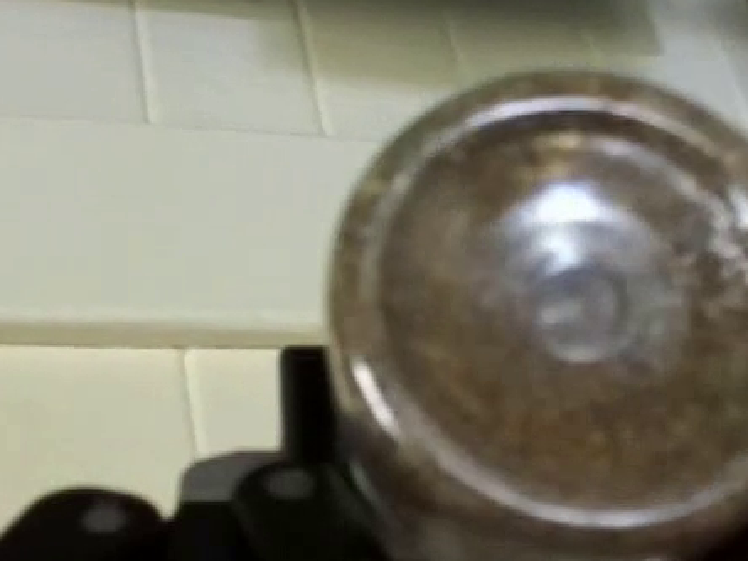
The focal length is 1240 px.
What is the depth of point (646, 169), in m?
0.120
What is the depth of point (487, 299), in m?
0.115
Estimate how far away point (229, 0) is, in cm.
60.4
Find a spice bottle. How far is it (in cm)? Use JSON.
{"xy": [590, 307], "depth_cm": 11.5}
